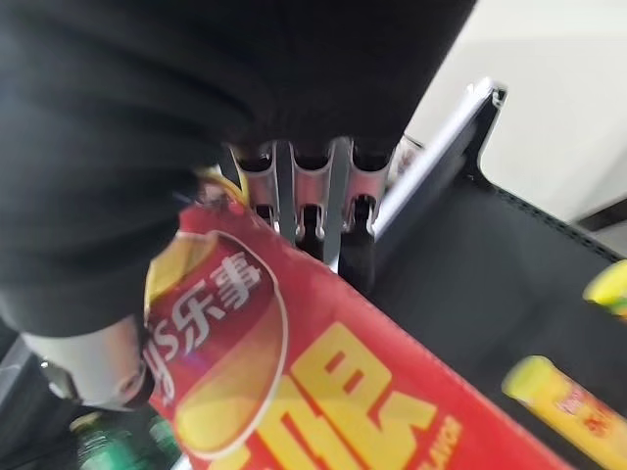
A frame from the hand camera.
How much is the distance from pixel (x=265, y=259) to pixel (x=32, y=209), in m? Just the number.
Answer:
0.051
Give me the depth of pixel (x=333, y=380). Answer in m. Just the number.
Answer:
0.069
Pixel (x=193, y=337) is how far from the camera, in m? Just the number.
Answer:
0.078
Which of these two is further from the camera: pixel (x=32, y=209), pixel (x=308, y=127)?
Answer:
pixel (x=308, y=127)
